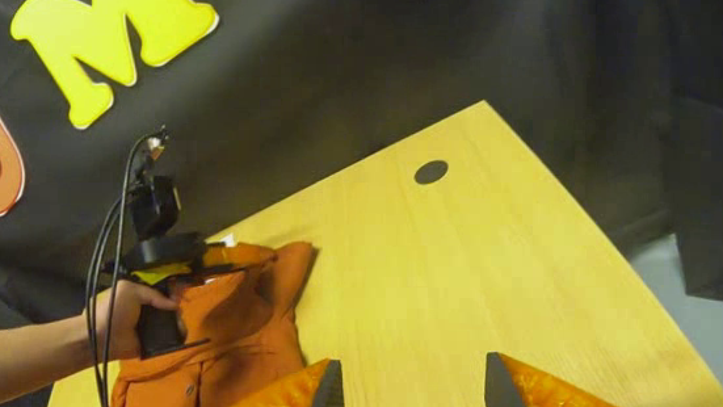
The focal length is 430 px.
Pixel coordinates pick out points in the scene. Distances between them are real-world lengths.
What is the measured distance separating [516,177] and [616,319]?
26.1 cm

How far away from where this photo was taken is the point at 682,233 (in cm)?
84.3

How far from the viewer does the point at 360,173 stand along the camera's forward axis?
0.73 meters

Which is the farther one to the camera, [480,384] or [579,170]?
[579,170]

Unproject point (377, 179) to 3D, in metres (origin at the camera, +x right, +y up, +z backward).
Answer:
(0.025, 0.045, -0.690)

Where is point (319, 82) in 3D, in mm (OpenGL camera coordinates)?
(-72, 224, -666)

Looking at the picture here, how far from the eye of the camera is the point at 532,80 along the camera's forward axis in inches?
27.43

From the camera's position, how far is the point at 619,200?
0.87 metres

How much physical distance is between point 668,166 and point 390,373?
836mm

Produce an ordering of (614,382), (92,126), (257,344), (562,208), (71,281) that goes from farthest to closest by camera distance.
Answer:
(71,281), (92,126), (257,344), (562,208), (614,382)

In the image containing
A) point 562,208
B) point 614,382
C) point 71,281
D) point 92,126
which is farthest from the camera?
point 71,281

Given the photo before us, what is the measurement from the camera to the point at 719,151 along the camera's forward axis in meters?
0.61

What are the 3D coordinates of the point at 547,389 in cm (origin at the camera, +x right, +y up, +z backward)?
(5.7, -6.8, -11.2)

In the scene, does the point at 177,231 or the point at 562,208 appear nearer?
the point at 562,208

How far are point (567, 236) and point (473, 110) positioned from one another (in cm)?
38.4

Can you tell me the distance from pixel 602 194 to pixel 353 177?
1.913 feet

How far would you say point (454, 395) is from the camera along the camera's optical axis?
1.093ft

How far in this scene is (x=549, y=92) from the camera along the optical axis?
0.71 m

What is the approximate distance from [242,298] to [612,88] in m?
0.79

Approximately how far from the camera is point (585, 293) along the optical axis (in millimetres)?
338

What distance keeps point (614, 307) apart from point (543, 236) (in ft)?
0.42

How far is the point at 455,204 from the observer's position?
538 mm

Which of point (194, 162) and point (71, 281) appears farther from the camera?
point (71, 281)
